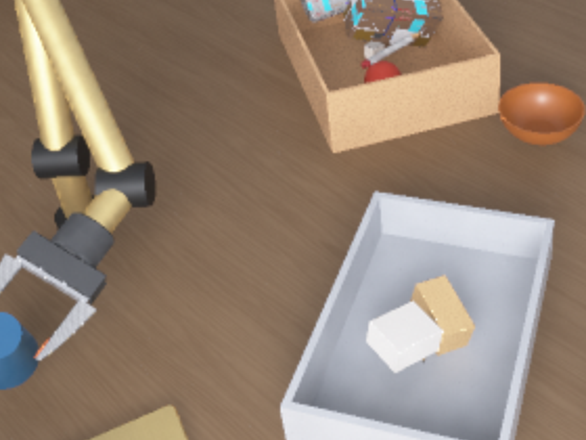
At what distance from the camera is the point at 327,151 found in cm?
153.2

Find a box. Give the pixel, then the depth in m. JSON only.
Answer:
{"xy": [392, 13], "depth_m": 1.627}

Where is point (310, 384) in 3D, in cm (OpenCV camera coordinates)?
(2.3, 19.9, 115.1)

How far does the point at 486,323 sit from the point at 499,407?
13.1 centimetres

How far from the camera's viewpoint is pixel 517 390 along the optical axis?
1.058 metres

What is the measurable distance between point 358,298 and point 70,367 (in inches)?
15.45

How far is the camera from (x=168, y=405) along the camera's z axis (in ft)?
3.896

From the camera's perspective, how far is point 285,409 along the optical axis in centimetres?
108.4

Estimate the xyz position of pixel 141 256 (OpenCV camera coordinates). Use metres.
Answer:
(-0.223, 0.052, 1.402)

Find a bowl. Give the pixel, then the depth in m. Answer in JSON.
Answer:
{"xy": [541, 112], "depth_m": 1.530}

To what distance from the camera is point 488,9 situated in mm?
1808

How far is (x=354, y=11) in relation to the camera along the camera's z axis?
1646 mm

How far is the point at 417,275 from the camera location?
4.274ft

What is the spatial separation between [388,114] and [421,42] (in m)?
0.280

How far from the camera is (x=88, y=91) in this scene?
1.236 metres
